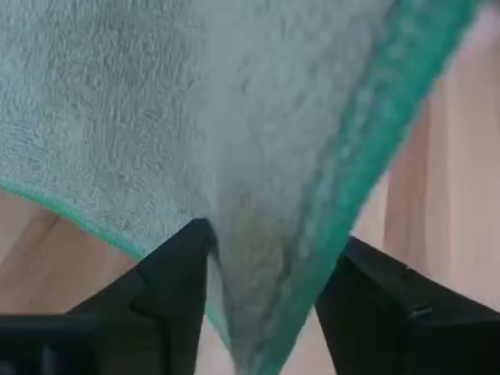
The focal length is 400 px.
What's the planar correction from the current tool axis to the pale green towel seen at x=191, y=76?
1.9 cm to the left, then 4.0 cm up
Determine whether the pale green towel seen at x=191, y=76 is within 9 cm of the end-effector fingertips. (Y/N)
Y
